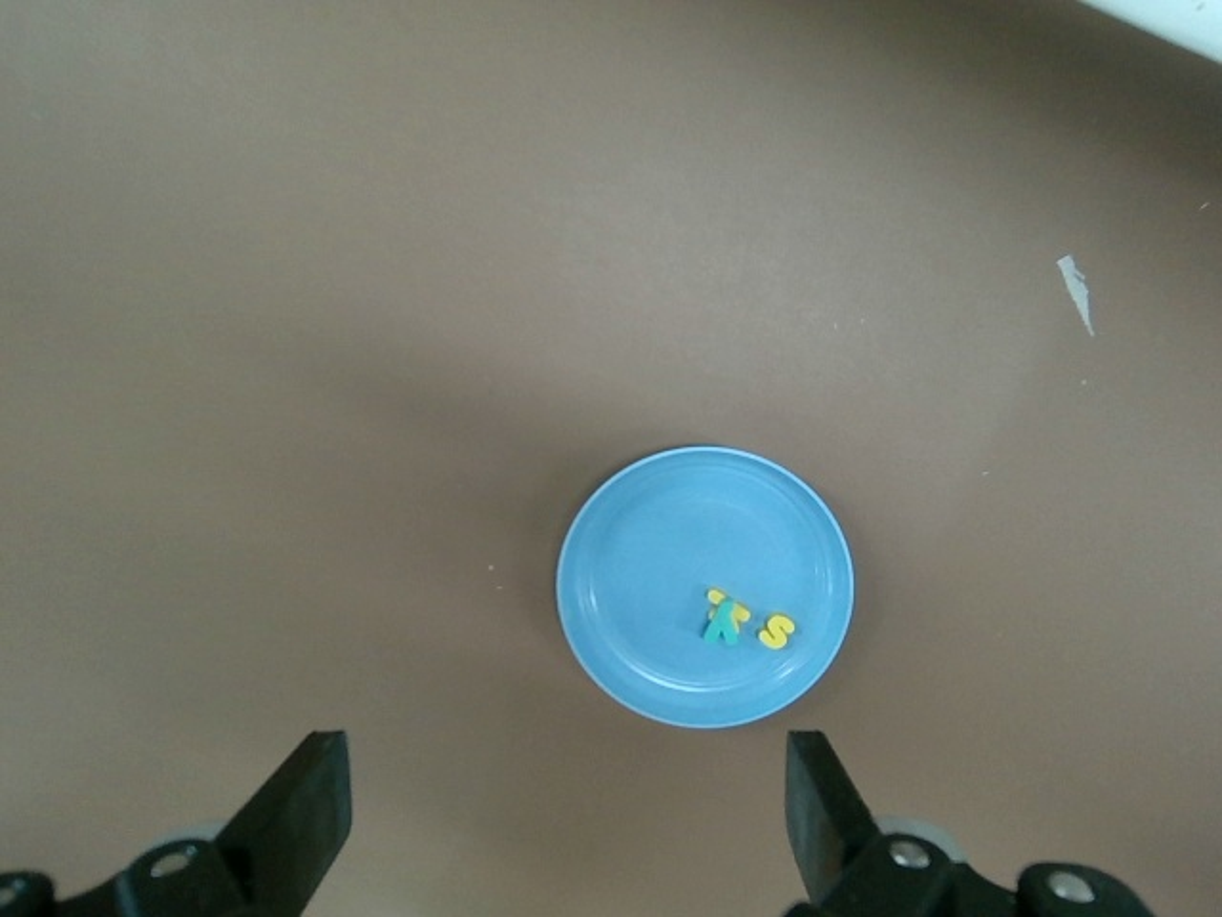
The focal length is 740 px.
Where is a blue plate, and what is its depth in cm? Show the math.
Pixel: (694, 520)
Endpoints: (558, 587), (852, 587)
Size in pixels = 852 − 558 = 294 px
Actual size ≈ 19.7 cm
Depth = focal length × actual size / size in pixels = 740 × 19.7 / 294 = 49.6 cm
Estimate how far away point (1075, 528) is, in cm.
49.7
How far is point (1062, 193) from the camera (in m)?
0.46
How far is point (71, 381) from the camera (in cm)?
52.6
